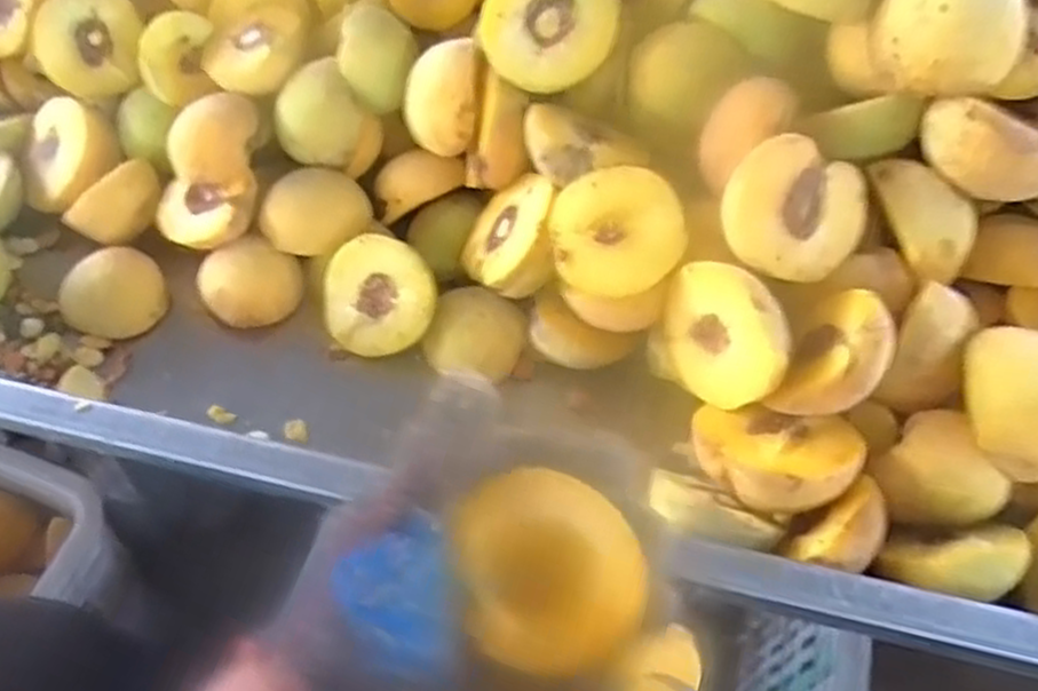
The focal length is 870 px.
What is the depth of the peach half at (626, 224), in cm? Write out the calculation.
Edges: (546, 232), (687, 232)
True size ≈ 7.4 cm
Size in pixels = 687 - 546 = 141 px
Distance from the camera = focal length × true size / size in pixels = 870 × 7.4 / 141 = 45.7 cm
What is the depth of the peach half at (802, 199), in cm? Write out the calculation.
Edges: (794, 132), (794, 282)
True size ≈ 7.5 cm
Size in pixels = 282 - 132 = 150 px
Distance from the camera = focal length × true size / size in pixels = 870 × 7.5 / 150 = 43.5 cm
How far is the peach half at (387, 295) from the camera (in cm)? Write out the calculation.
Edges: (374, 233), (374, 358)
True size ≈ 7.6 cm
Size in pixels = 358 - 233 = 125 px
Distance from the camera = focal length × true size / size in pixels = 870 × 7.6 / 125 = 52.9 cm
